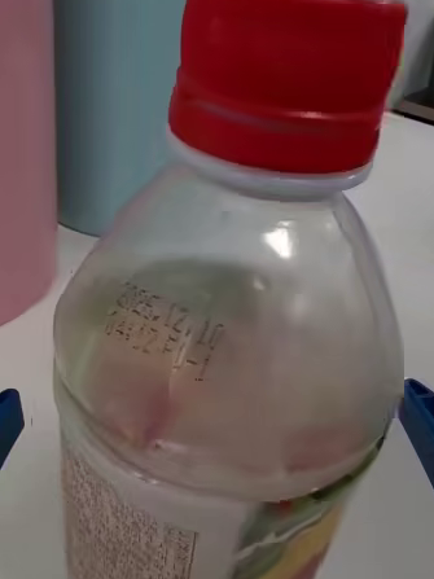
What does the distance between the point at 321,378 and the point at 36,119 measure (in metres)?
0.237

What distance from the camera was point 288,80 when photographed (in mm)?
61

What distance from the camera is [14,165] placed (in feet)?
0.845

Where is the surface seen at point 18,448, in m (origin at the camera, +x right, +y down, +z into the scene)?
(-0.093, 0.074, 0.242)

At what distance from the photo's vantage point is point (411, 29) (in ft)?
3.911

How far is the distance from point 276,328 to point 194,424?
19 millimetres

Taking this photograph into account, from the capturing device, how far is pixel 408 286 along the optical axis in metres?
0.392

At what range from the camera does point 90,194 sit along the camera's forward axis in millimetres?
376

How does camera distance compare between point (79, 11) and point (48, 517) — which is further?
point (79, 11)

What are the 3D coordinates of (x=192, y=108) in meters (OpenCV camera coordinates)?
(-0.003, -0.025, 0.068)

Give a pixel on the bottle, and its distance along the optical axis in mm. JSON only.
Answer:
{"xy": [229, 356], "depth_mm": 75}

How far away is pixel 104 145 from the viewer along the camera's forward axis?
0.349 meters

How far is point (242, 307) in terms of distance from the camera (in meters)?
0.075

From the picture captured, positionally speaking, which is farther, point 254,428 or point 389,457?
point 389,457

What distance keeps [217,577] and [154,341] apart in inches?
1.97

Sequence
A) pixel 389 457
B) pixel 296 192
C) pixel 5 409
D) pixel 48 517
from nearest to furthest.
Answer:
pixel 296 192
pixel 5 409
pixel 48 517
pixel 389 457

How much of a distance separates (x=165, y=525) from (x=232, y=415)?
0.084 feet

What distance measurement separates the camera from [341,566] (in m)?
0.214
